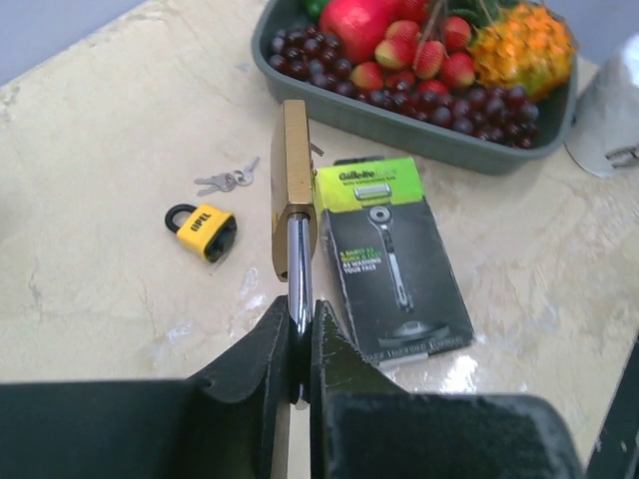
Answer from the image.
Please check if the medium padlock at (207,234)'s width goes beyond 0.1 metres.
No.
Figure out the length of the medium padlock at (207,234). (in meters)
0.070 metres end to end.
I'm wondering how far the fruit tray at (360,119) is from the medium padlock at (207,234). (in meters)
Roughly 0.197 metres in a straight line.
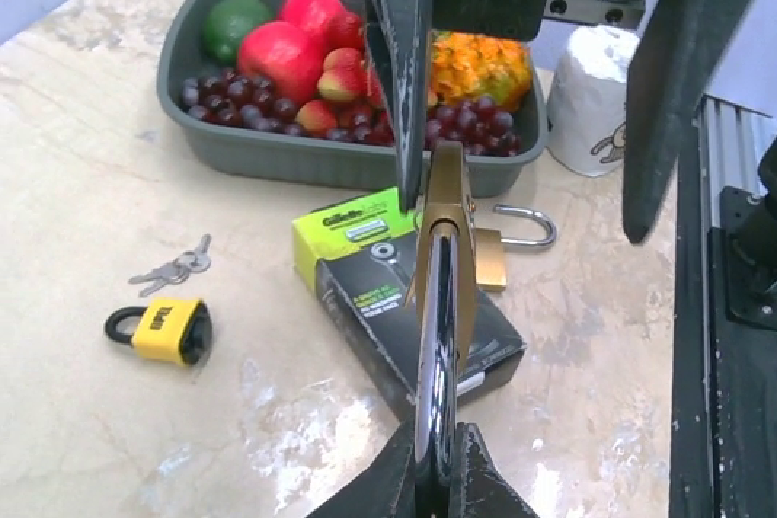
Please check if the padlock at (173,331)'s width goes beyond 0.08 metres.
No.
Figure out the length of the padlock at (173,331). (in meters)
0.071 metres end to end.
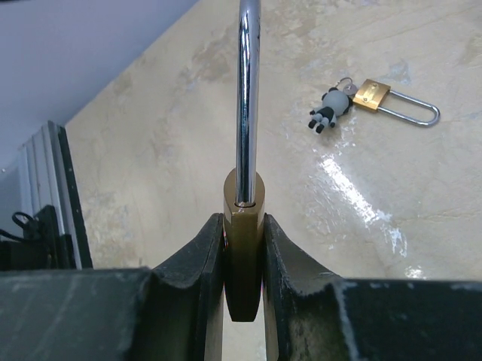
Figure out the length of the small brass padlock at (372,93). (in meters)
0.080 metres end to end.
